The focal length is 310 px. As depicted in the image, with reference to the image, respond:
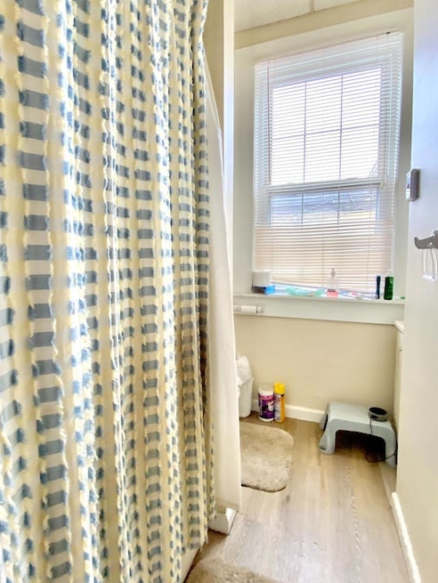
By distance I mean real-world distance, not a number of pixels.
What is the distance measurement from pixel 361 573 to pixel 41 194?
1.57 metres

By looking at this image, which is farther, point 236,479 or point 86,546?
point 236,479

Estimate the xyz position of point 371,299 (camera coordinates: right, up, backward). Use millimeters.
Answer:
(914, -44, -1898)

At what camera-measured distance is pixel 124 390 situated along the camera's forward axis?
803 mm

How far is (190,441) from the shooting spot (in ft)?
3.45

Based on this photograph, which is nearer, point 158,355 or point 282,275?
point 158,355

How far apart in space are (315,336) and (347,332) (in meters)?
0.20

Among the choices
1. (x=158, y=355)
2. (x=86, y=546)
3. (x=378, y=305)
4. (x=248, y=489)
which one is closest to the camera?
(x=86, y=546)

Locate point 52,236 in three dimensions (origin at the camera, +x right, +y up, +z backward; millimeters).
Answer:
(-285, 95, -518)

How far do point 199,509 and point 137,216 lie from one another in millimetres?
979

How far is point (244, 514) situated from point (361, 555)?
469 mm

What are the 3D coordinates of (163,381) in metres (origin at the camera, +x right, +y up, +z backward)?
(-0.15, -0.24, -0.86)

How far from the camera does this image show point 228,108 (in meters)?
1.28

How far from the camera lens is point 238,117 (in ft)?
6.95

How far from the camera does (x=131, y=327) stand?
817mm

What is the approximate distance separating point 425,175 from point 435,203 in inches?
5.6

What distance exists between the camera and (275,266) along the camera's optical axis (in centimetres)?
217

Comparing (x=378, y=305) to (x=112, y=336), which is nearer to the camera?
(x=112, y=336)

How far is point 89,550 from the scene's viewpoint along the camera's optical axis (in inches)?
23.2

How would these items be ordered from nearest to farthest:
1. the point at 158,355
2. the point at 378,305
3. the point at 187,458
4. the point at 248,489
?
1. the point at 158,355
2. the point at 187,458
3. the point at 248,489
4. the point at 378,305

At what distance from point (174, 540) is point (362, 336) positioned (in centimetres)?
151

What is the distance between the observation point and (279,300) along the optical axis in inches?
82.9

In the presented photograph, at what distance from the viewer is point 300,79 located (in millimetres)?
1968
